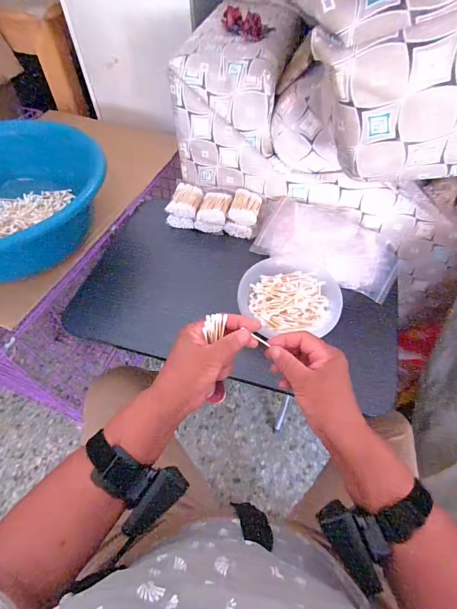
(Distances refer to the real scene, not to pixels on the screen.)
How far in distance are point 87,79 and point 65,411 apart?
3.056 ft

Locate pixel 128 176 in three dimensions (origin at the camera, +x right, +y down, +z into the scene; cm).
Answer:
(-31.0, -39.8, 103.6)

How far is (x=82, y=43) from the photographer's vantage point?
0.80 meters

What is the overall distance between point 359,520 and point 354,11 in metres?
0.50

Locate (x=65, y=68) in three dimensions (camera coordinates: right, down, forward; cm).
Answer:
(-48.1, -69.8, 98.5)

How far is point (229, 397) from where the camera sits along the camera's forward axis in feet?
3.31

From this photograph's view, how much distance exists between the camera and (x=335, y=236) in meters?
0.66

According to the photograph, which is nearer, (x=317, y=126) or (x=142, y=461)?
(x=142, y=461)

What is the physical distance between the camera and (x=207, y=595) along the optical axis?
0.23m

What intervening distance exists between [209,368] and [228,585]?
0.18 meters

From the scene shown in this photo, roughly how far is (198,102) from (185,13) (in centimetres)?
41.7

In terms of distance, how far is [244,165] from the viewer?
65.7 cm

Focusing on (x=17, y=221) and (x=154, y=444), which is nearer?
(x=154, y=444)

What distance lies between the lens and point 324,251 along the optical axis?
0.64 metres

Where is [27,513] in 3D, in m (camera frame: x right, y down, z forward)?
(-0.185, 0.192, 0.307)

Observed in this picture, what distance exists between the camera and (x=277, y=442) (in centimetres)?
94.1

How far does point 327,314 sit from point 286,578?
0.37 metres

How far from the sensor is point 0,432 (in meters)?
0.95

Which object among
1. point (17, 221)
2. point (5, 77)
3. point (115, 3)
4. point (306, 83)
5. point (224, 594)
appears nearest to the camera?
point (224, 594)

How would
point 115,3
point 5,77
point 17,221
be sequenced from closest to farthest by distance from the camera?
point 17,221, point 115,3, point 5,77

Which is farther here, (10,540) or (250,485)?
(250,485)

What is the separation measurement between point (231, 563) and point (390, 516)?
0.485 feet

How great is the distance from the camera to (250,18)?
0.55m
